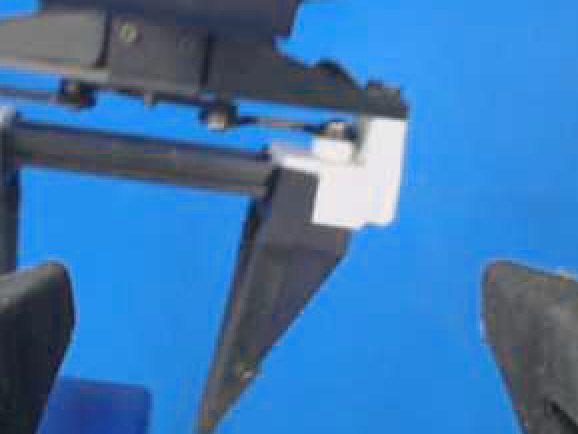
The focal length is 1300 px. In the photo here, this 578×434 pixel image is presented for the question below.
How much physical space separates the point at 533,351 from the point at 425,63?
535 mm

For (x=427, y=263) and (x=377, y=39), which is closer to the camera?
(x=427, y=263)

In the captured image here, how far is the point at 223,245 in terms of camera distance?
0.555m

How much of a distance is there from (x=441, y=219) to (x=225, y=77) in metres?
0.283

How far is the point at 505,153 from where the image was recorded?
0.624m

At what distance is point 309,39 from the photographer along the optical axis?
0.668 meters

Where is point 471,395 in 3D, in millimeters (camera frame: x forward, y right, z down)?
(513, 72, 70)

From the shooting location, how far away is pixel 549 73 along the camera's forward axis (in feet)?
2.218

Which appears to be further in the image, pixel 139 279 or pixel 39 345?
pixel 139 279

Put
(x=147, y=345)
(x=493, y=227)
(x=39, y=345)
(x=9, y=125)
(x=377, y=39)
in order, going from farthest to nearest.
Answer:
(x=377, y=39) > (x=493, y=227) > (x=147, y=345) > (x=9, y=125) > (x=39, y=345)

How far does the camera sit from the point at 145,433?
42.4 cm

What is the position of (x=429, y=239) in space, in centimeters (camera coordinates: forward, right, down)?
(57.6, 6.2, 1.0)

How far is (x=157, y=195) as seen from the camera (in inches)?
22.53

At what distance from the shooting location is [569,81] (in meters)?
0.672

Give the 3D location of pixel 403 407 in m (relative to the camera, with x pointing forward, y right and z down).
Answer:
(0.503, 0.044, 0.074)

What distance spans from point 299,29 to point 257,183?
0.351 metres

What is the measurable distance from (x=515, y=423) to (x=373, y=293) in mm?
83

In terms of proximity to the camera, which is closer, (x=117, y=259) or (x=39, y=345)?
(x=39, y=345)

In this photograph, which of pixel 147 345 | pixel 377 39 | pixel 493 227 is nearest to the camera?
pixel 147 345

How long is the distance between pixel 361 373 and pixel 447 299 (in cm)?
6.0

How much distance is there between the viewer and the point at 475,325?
0.542m

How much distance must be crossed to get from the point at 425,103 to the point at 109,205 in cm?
17.3

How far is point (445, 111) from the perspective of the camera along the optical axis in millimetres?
641
